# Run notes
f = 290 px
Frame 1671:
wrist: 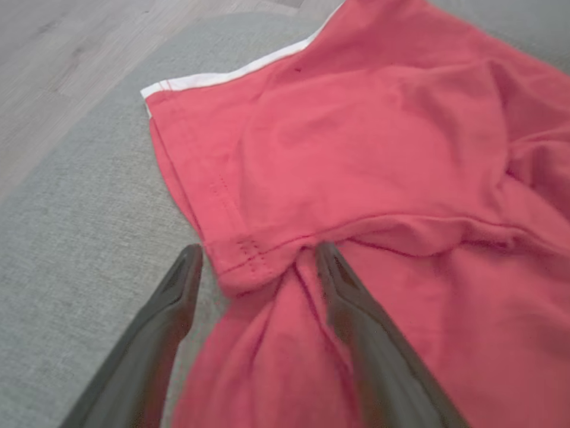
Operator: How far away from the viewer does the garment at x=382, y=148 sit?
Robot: Approximately 12.3 centimeters.
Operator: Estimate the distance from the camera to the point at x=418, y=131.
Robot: Approximately 12.5 centimeters.
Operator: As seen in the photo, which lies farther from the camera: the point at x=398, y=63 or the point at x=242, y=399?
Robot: The point at x=398, y=63.
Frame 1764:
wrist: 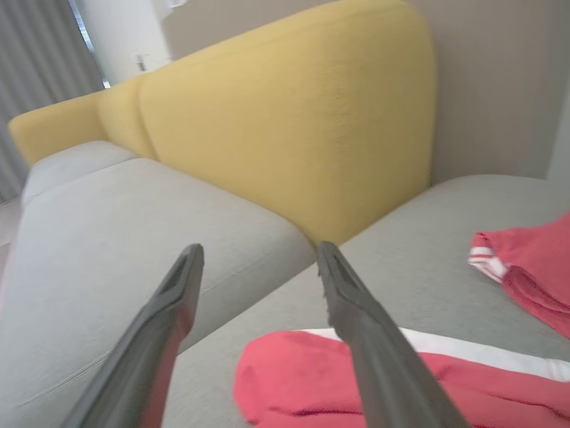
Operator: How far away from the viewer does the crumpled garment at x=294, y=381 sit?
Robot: Approximately 18.5 centimeters.
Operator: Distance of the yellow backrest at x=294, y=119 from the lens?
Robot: Approximately 51.6 centimeters.
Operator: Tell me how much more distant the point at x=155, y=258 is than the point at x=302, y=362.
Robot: Approximately 28.9 centimeters.
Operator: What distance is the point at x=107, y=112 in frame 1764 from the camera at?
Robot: Approximately 182.0 centimeters.
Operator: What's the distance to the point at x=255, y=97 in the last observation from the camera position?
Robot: Approximately 57.6 centimeters.
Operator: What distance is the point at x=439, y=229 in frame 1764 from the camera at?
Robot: Approximately 41.2 centimeters.
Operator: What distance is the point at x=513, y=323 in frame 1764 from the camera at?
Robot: Approximately 26.0 centimeters.
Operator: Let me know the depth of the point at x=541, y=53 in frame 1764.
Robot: Approximately 49.5 centimeters.
